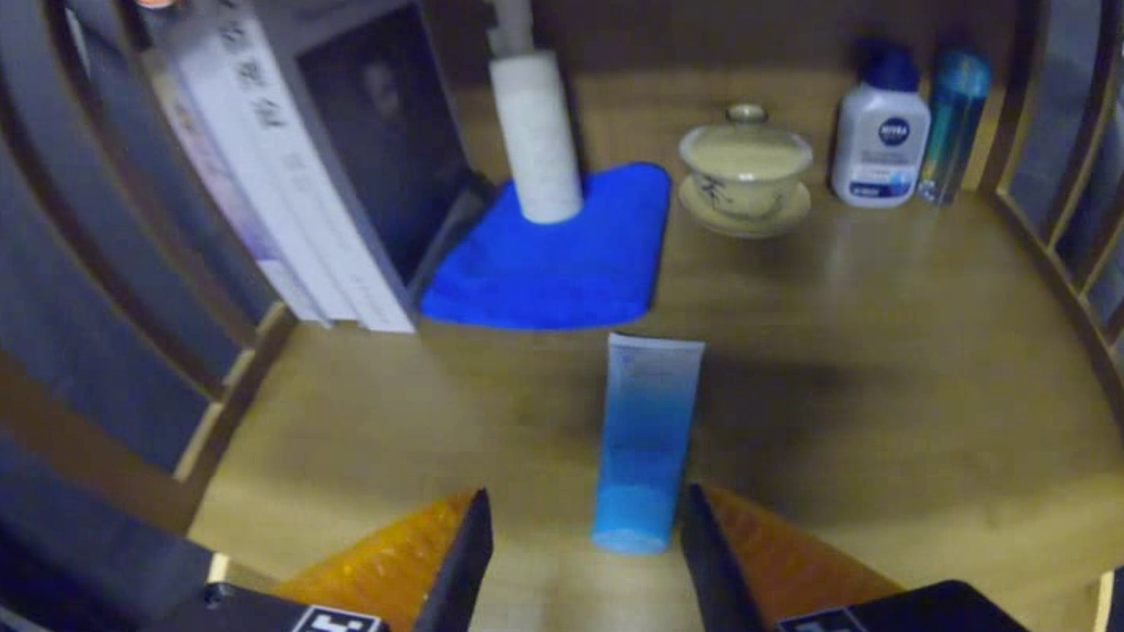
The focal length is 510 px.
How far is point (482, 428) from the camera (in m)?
0.24
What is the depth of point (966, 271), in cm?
27.2
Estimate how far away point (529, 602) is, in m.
0.17
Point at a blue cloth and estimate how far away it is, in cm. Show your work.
Pixel: (539, 276)
Endpoints: (458, 246), (659, 246)
Size in the image = 659 − 458 = 201 px
Actual size ≈ 12.6 cm
Depth = focal length × actual size ÷ size in the image = 510 × 12.6 ÷ 201 = 32.0 cm
